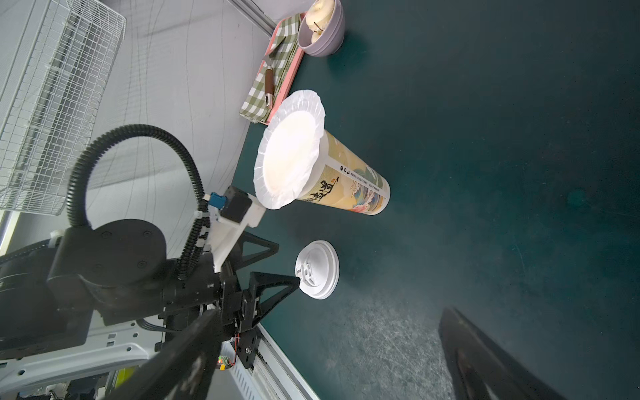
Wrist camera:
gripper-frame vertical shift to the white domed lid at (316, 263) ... Down: 17.4 centimetres
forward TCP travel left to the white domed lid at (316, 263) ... 22.9 centimetres
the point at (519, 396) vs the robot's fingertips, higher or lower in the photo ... Lower
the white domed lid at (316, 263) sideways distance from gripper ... Left: 1.3 centimetres
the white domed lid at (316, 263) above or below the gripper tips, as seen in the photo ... Above
